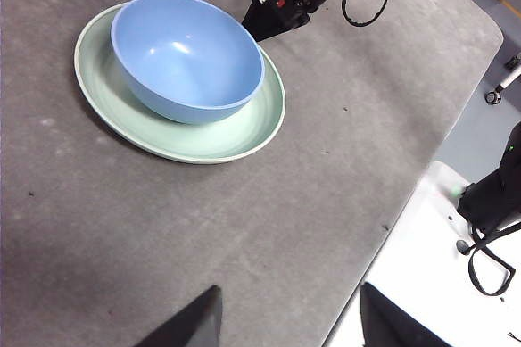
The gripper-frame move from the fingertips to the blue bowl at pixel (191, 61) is 10.6 cm left, 5.6 cm up and 33.9 cm forward.
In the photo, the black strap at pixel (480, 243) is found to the right of the gripper.
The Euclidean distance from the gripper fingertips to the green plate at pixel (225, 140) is 30.0 cm.
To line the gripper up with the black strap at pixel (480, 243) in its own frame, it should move 21.5 cm right and 14.0 cm down.
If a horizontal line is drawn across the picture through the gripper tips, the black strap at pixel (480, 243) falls above it.
